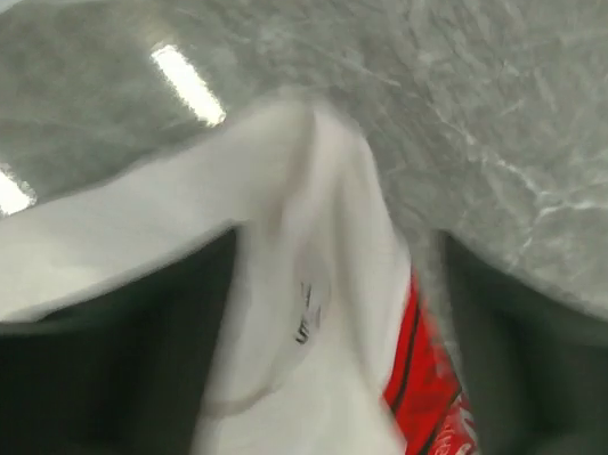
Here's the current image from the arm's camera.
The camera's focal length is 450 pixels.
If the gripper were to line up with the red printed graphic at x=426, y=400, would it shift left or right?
right
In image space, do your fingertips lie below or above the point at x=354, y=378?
above
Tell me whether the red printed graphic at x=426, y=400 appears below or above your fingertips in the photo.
below
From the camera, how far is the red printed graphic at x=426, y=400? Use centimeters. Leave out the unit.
33.3
